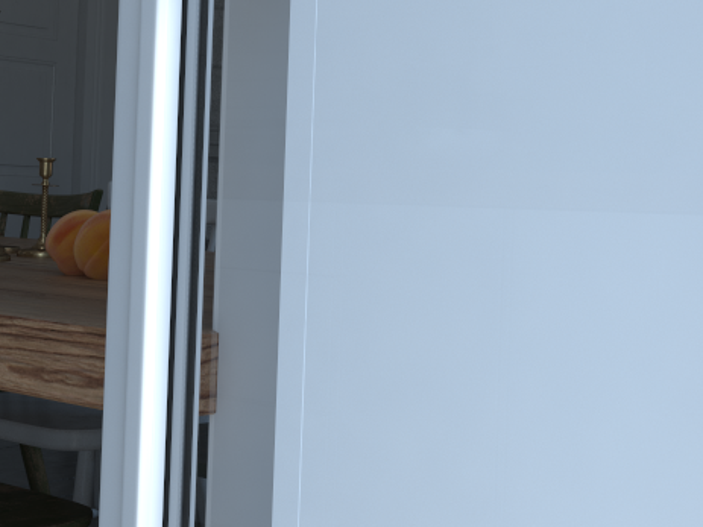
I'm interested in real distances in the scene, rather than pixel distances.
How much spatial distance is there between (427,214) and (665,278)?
3102mm

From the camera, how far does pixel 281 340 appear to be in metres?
15.9

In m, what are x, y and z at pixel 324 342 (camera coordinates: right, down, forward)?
(-0.31, 0.93, 16.03)

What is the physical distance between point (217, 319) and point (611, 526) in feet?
17.5

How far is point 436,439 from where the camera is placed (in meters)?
16.2

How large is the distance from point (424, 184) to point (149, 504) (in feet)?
51.4

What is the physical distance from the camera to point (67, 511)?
1.63m

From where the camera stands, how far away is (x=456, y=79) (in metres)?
16.4

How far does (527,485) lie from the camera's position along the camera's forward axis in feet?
53.3

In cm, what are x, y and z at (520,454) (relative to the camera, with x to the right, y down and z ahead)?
(205, 232, 1632)

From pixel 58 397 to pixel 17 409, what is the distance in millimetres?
1364

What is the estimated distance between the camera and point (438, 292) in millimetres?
16415

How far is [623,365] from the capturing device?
16487 mm

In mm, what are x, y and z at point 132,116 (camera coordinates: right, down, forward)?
(-132, -90, 819)

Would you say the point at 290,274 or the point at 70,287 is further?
the point at 290,274

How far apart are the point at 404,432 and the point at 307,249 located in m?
2.47

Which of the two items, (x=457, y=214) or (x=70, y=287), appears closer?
(x=70, y=287)

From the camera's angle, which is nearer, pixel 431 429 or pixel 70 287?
pixel 70 287

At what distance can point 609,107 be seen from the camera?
16.5 meters

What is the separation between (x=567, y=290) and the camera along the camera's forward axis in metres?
16.6

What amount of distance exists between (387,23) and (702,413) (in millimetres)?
6154
